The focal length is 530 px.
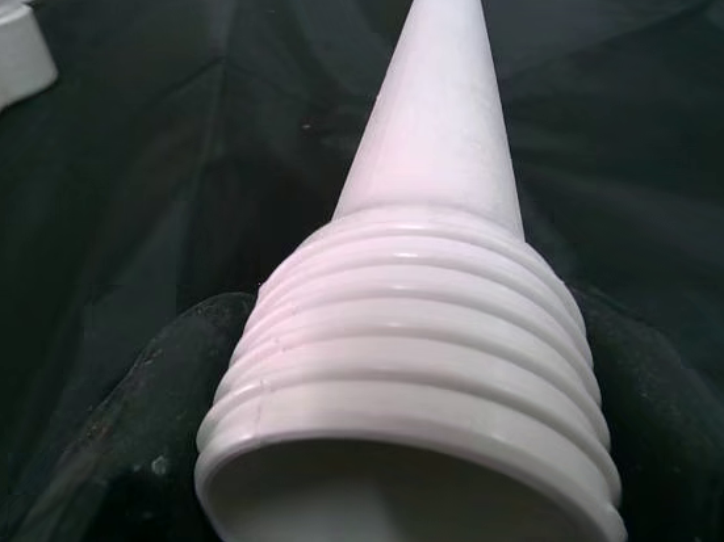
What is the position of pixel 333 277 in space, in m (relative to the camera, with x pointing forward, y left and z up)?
(0.061, 0.003, -0.001)

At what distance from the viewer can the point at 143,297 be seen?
0.145m

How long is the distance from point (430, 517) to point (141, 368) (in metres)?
0.041

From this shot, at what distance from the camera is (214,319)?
7.3 cm

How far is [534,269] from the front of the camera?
67 mm

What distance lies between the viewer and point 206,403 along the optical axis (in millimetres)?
62

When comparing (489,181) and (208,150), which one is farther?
(208,150)

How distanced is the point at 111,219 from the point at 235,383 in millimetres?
144

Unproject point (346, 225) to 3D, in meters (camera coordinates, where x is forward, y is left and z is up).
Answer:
(0.070, 0.002, 0.006)

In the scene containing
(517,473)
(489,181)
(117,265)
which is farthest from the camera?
(117,265)

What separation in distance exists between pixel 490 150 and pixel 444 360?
0.186 ft

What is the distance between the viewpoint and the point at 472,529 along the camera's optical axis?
6.6 cm

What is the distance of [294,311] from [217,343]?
16 millimetres

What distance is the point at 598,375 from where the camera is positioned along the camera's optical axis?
0.226 feet

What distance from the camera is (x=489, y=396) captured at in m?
0.052

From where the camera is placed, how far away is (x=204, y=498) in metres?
0.059

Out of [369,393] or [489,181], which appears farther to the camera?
[489,181]

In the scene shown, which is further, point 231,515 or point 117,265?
point 117,265

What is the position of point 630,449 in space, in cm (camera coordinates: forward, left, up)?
(6.4, -3.2, -2.1)

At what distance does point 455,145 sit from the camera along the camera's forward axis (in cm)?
9.5

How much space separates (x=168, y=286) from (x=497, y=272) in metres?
0.112

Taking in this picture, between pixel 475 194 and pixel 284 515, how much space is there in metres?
0.053

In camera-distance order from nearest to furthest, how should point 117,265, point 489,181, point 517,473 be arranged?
point 517,473 < point 489,181 < point 117,265
